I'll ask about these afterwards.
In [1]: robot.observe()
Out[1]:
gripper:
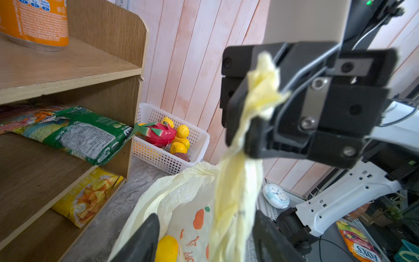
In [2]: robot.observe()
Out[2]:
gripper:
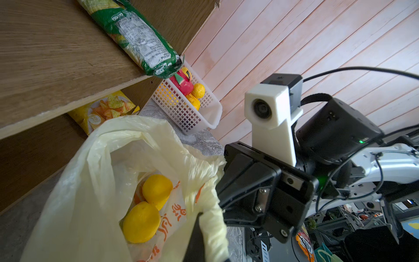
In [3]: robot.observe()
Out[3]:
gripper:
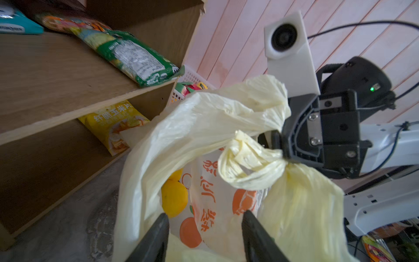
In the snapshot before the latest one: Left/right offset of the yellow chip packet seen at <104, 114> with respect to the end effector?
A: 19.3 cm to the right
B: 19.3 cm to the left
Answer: B
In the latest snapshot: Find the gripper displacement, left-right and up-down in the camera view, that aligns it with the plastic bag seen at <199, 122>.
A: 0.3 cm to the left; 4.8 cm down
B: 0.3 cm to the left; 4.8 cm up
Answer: B
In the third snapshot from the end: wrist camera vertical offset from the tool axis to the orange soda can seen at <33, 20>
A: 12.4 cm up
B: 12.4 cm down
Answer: A
